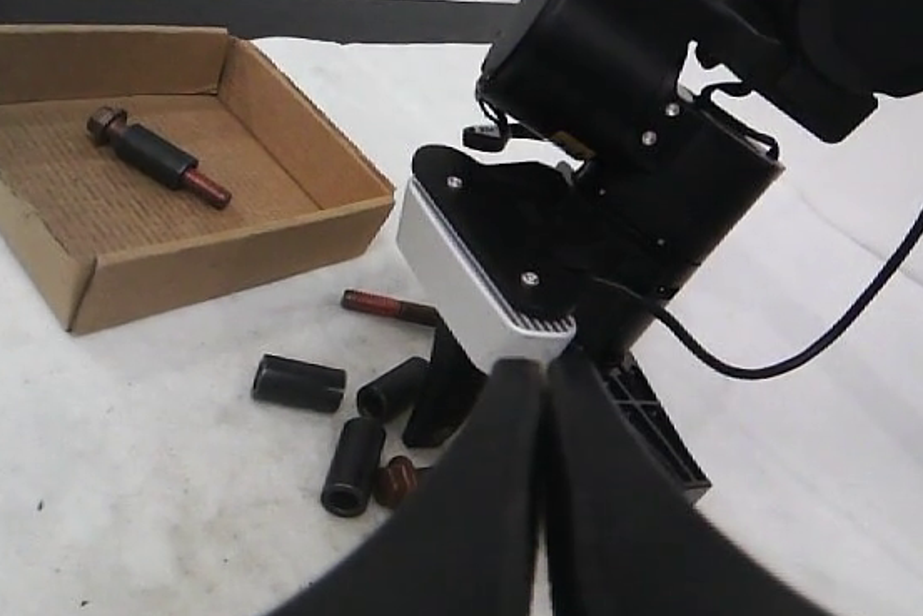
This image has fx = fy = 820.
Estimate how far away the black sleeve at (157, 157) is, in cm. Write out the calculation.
Physical size ≈ 3.4 cm
Endpoints: (121, 135), (182, 173)
Size in the image = sqrt((182 - 121)^2 + (173 - 135)^2) = 72 px
Distance from the camera = focal length * physical size / size in the image = 820 * 3.4 / 72 = 38.7 cm
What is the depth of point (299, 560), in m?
0.288
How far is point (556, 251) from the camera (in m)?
0.268
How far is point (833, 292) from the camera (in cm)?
68.5
